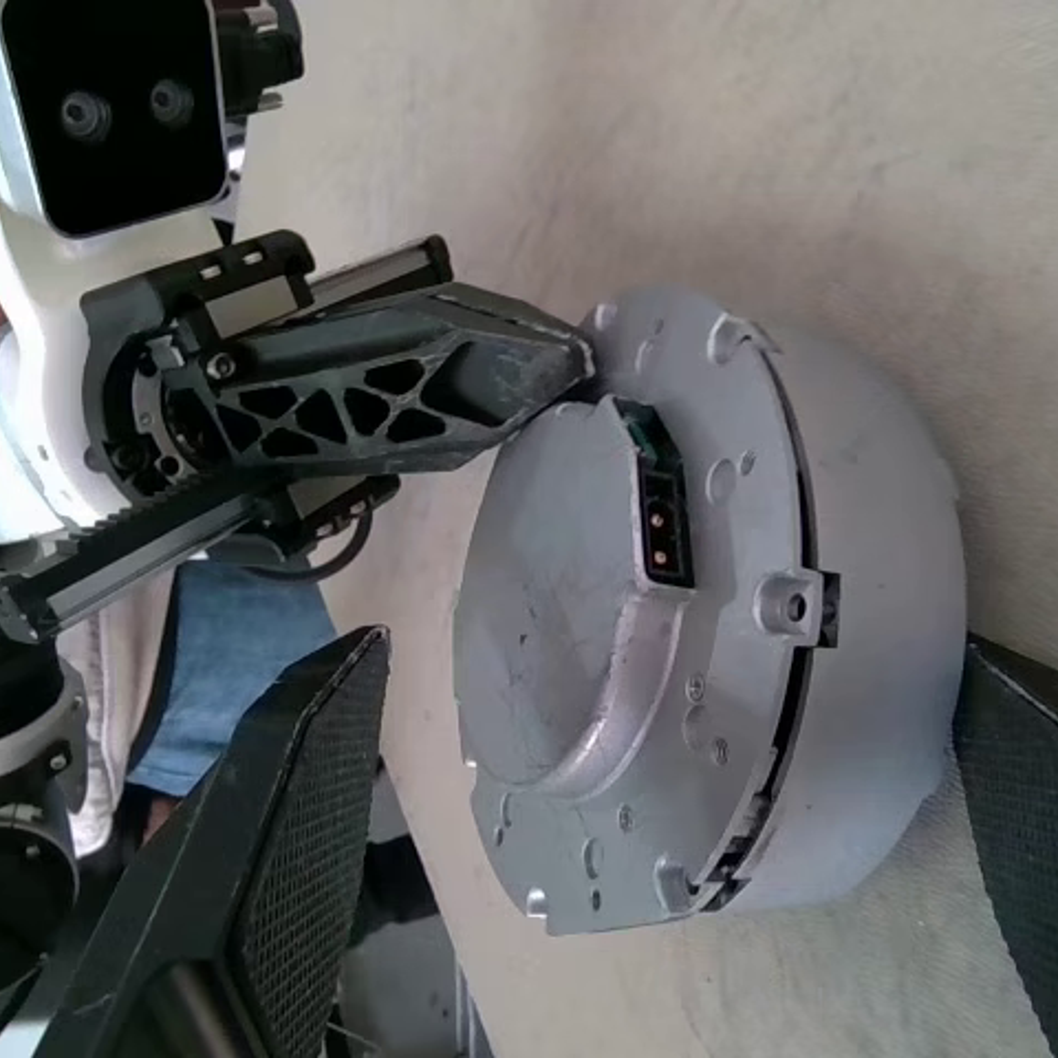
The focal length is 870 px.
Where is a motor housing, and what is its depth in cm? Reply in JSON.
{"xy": [860, 640], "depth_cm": 8.5}
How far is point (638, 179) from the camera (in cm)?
17.5
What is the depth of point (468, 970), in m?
0.23
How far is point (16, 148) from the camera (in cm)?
12.9
